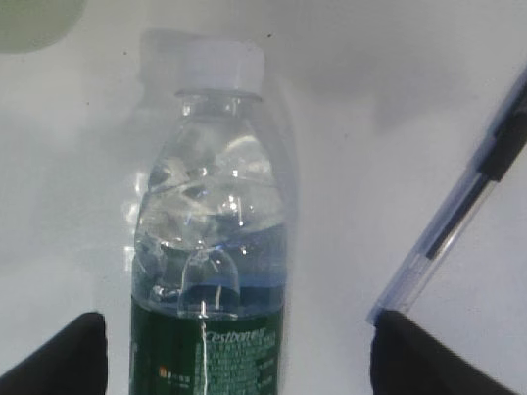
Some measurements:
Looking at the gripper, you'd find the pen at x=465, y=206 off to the right in this shot.
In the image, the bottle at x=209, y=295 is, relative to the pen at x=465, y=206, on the left.
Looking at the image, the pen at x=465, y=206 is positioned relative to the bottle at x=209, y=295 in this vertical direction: up.
